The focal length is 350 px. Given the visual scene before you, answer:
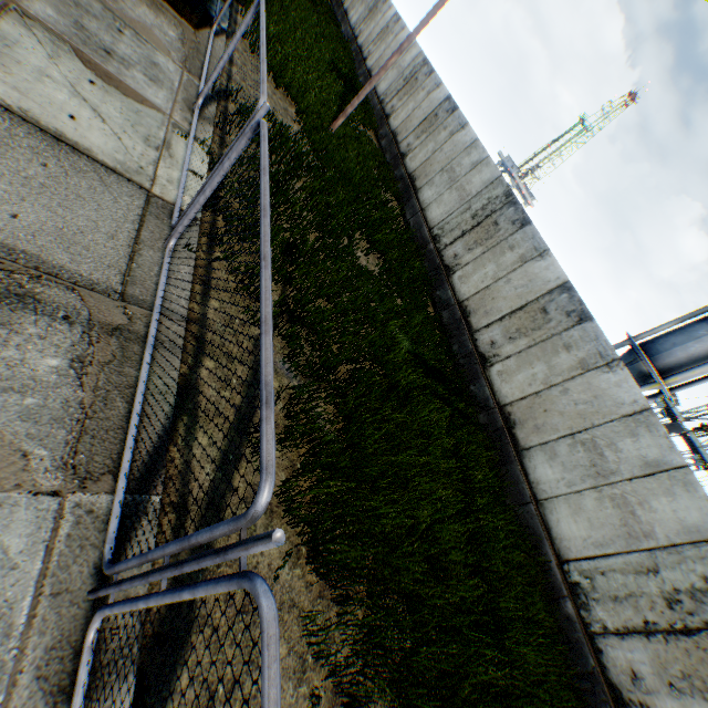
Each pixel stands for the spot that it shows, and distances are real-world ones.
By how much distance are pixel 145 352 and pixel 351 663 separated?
382 centimetres

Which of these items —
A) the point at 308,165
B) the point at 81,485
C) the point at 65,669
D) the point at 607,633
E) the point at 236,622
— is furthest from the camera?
the point at 308,165

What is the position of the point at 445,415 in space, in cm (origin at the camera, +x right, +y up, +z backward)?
(204, -137, -791)

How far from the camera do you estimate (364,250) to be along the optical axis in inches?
376

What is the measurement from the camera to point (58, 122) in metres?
4.25

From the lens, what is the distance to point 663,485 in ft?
22.7

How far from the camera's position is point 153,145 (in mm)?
5297

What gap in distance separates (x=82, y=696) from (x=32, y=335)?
267 centimetres

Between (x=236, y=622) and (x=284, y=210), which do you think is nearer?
(x=236, y=622)

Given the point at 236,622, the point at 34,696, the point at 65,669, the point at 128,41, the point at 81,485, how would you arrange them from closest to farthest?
the point at 34,696 < the point at 65,669 < the point at 81,485 < the point at 236,622 < the point at 128,41

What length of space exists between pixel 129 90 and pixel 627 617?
12.6 metres

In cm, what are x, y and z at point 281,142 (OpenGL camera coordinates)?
(-170, 497, -831)

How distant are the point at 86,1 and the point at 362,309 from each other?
6924mm

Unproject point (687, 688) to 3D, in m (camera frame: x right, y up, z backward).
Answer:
(5.59, -5.61, -5.94)

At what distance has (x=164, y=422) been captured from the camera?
3533mm

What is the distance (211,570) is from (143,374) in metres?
1.99

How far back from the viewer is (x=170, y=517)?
3350 mm

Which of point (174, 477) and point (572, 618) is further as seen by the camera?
point (572, 618)

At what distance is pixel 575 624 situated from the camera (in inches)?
280

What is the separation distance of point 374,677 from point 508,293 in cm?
950

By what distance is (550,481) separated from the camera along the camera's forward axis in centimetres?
822

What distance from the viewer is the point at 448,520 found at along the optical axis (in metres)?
6.12
